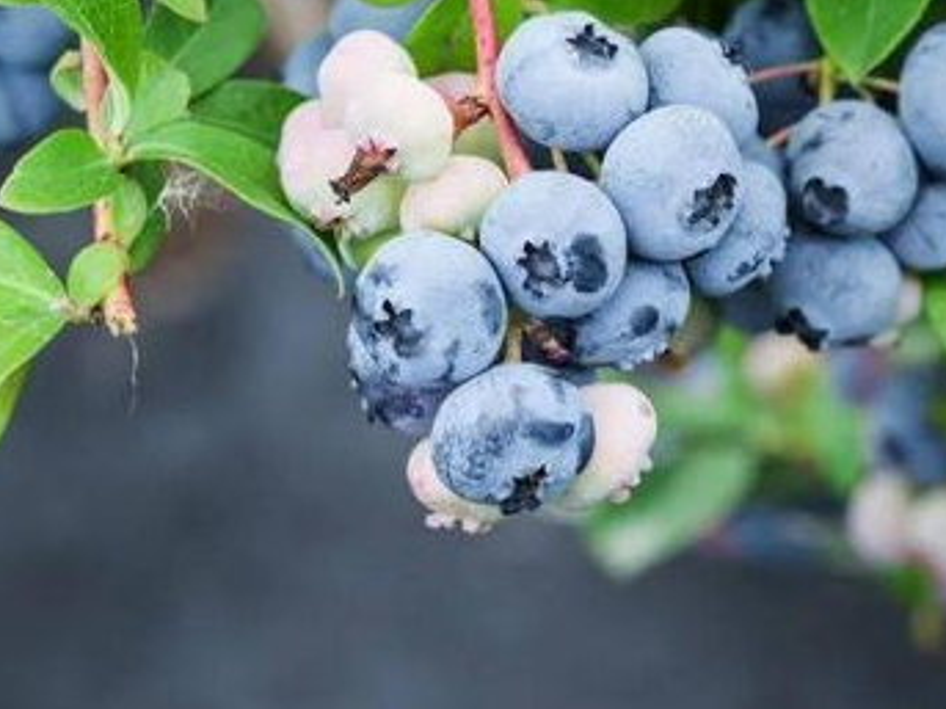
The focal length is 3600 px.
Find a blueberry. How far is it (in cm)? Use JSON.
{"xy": [511, 437], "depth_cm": 32.5}
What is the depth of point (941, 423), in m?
0.540
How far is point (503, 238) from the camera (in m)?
0.327
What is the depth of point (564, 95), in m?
0.331
